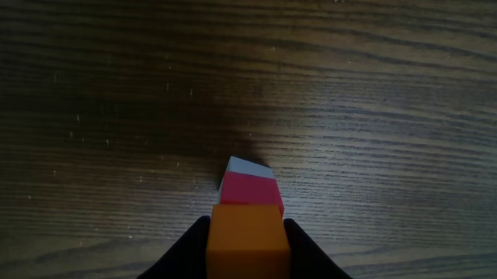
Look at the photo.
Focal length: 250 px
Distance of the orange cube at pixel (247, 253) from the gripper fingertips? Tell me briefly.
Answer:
Looks like 2.0 cm.
